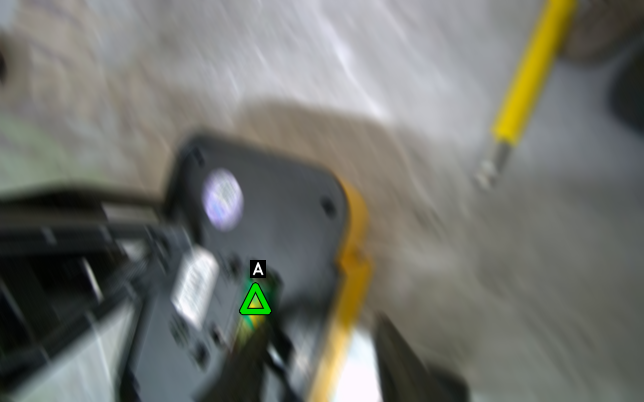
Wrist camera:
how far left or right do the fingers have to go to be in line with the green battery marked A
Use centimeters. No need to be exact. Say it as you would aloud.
three centimetres to the left

